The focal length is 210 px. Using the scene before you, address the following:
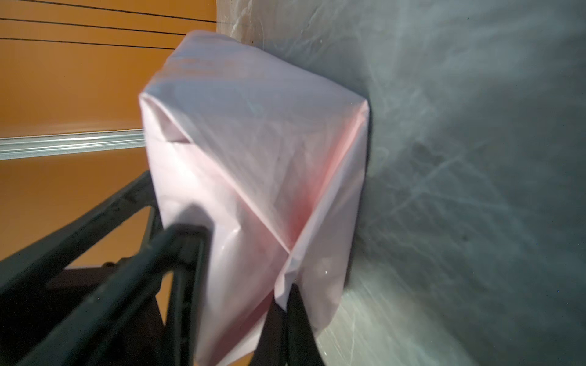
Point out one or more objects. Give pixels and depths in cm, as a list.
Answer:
- paper [254, 127]: 7.0 cm

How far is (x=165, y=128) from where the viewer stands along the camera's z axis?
6.7 centimetres

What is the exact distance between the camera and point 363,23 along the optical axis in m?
0.08

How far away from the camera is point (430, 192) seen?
0.07 m

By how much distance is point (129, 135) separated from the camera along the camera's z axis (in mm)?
689

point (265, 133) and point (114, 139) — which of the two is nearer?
point (265, 133)

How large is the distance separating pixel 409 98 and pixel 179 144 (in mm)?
77

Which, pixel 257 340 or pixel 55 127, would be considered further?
pixel 55 127

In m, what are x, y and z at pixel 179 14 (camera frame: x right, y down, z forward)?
(-0.211, -0.299, 0.403)

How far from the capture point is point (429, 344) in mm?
73

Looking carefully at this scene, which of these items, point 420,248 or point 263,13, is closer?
point 420,248

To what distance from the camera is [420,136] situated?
0.07 meters

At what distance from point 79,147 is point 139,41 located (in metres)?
0.45

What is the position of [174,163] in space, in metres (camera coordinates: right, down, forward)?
(-0.039, -0.004, 0.072)

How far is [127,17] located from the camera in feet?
1.27

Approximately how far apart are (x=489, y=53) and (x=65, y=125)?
0.89 metres

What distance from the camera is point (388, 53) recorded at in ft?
0.24

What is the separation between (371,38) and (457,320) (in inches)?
3.69
